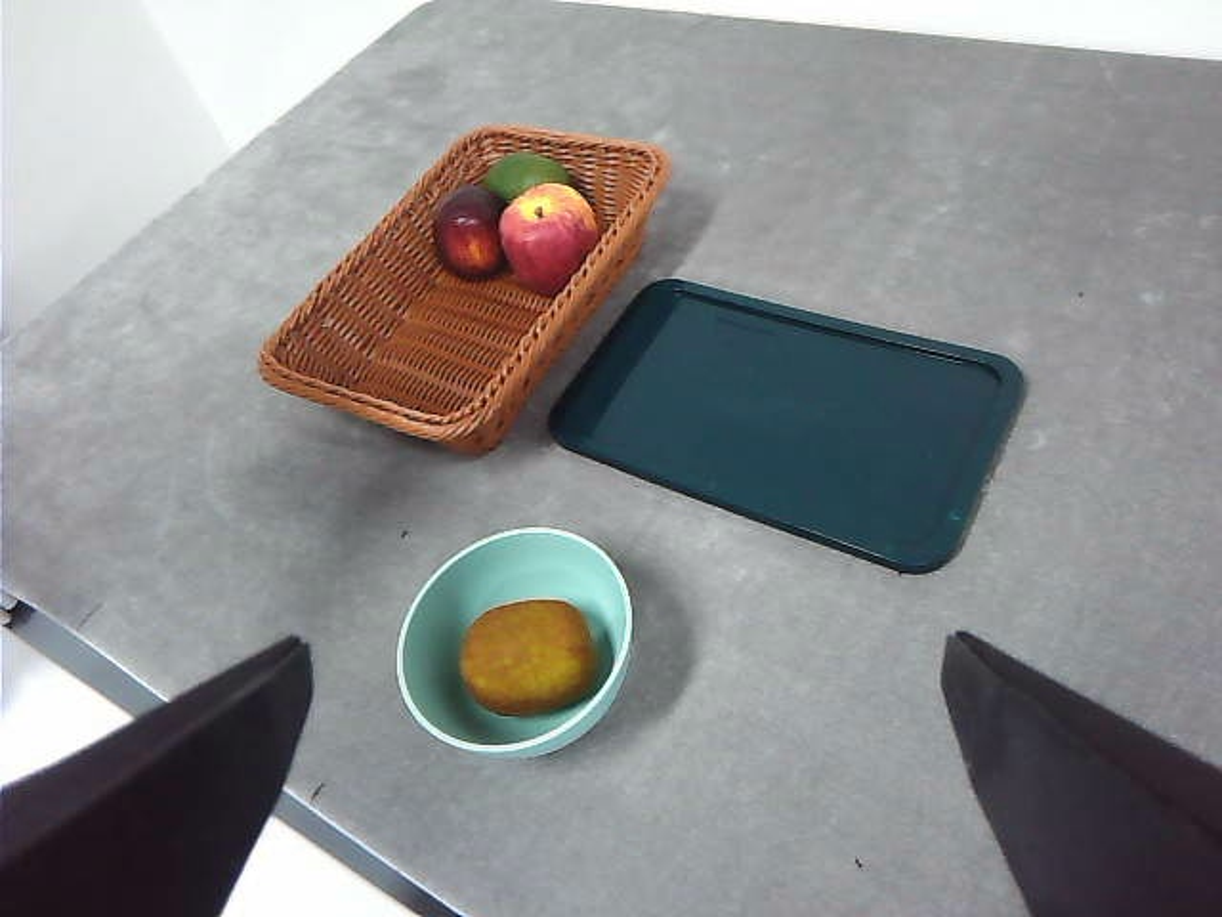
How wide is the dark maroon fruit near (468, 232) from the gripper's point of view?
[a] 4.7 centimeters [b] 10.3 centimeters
a
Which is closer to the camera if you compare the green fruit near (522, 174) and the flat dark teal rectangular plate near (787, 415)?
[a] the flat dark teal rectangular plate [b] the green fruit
a
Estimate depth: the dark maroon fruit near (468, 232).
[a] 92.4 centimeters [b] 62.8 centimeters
b
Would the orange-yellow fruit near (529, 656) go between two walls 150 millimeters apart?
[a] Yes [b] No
a
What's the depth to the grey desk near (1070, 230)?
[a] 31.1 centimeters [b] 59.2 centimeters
b
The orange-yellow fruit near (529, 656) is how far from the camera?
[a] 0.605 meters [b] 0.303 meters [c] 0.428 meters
c
